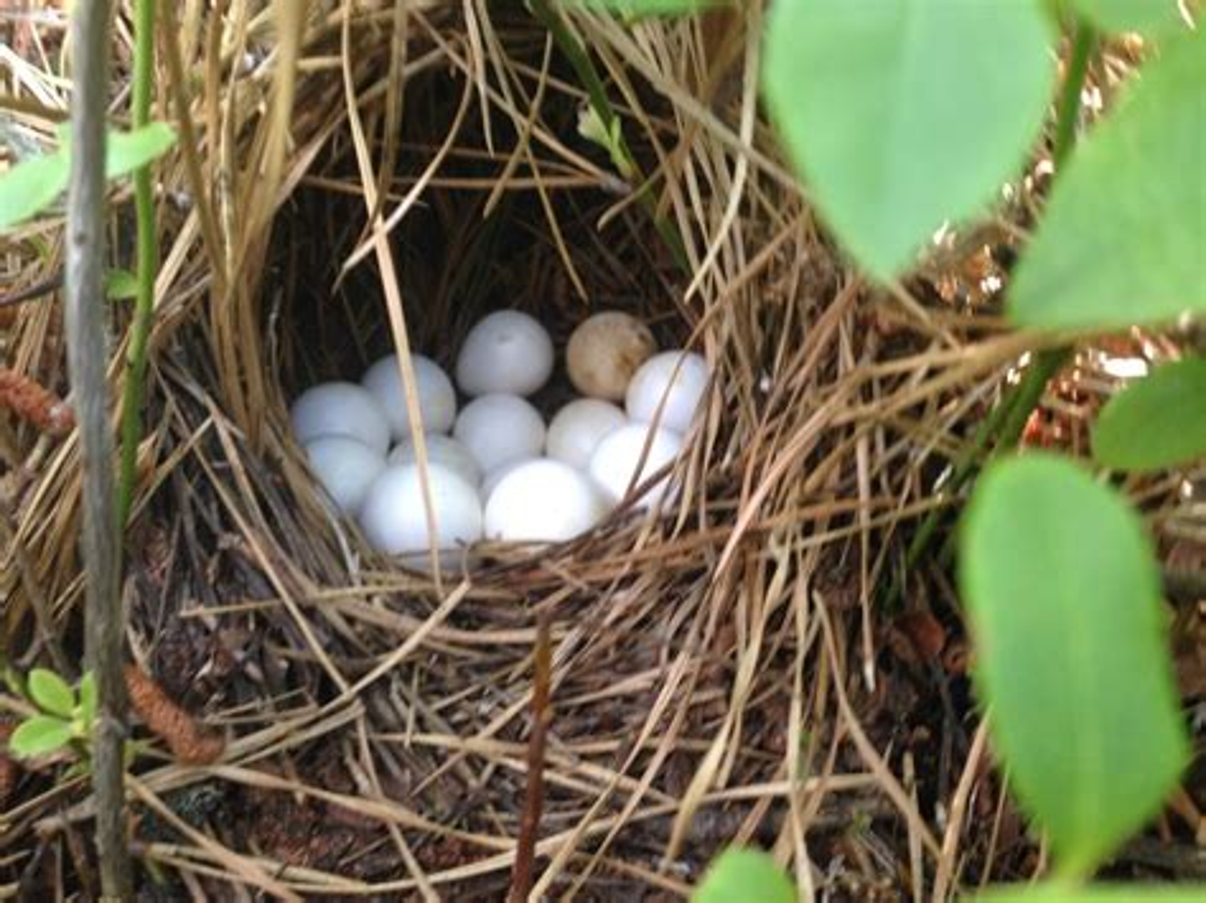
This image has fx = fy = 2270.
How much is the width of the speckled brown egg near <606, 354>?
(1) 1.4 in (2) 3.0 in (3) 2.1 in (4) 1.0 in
(4)
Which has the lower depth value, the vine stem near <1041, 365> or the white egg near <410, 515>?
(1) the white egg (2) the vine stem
(2)
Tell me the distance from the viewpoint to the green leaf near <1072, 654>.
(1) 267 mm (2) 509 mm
(1)
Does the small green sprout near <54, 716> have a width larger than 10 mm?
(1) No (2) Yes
(2)
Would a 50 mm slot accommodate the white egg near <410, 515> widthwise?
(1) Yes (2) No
(1)
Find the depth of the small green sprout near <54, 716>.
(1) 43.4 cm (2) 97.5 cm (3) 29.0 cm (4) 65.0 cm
(1)
